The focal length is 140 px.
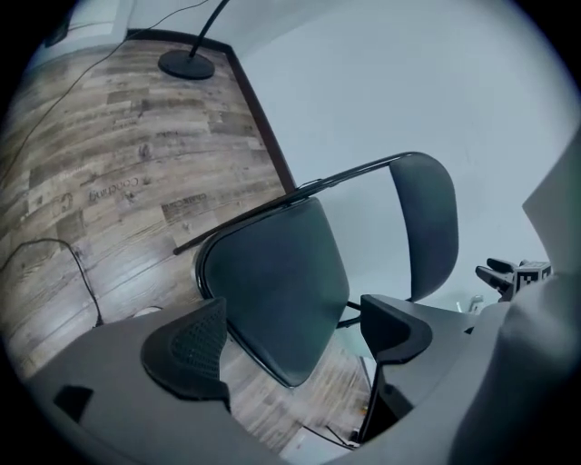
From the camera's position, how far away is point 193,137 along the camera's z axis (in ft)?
1.65

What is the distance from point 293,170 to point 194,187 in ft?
1.80

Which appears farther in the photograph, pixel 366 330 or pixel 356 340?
pixel 356 340

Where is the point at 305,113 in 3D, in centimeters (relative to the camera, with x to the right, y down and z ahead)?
(6.9, -64.6, 61.5)

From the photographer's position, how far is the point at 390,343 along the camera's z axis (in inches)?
1.76

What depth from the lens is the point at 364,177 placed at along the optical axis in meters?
0.59

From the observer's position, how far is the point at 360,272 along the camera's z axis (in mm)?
778

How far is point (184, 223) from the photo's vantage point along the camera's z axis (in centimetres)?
44.4

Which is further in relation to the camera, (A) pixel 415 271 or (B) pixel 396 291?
(B) pixel 396 291

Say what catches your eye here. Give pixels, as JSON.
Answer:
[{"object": "seat", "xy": [271, 281]}]

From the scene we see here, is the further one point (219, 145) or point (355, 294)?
point (355, 294)

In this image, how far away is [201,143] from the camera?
1.742ft

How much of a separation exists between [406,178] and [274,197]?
26.41 inches

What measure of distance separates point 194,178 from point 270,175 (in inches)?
17.71

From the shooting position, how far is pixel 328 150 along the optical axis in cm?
63.9

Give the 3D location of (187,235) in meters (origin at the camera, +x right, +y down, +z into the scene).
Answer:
(-0.397, 0.018, 0.444)

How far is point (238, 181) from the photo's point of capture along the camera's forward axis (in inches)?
25.56

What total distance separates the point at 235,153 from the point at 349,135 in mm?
593
